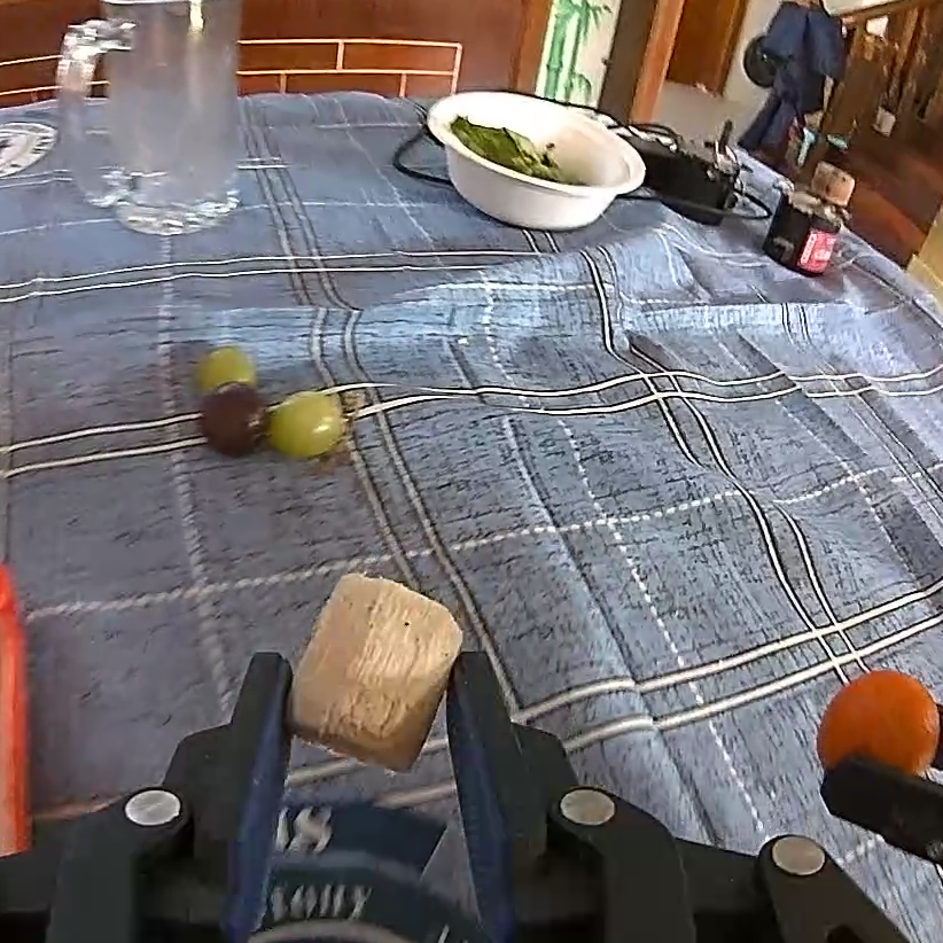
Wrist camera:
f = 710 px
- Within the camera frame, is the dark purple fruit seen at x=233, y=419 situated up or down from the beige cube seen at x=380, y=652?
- up
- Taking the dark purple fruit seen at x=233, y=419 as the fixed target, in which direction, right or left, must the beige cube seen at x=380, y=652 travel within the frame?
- left
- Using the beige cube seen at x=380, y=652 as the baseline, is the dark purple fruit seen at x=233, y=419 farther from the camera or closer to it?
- farther
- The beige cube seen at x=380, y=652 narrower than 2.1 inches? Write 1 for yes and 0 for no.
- 1
